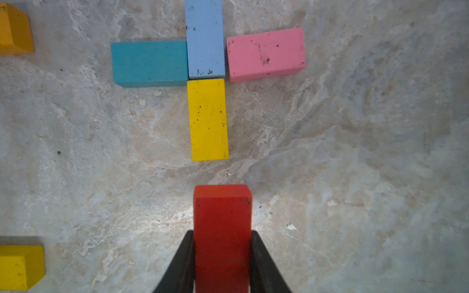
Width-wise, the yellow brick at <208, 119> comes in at 3.0 cm.
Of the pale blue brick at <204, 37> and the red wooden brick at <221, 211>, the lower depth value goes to the red wooden brick.
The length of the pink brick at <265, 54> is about 6.1 cm.
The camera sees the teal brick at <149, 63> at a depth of 12.9 cm.
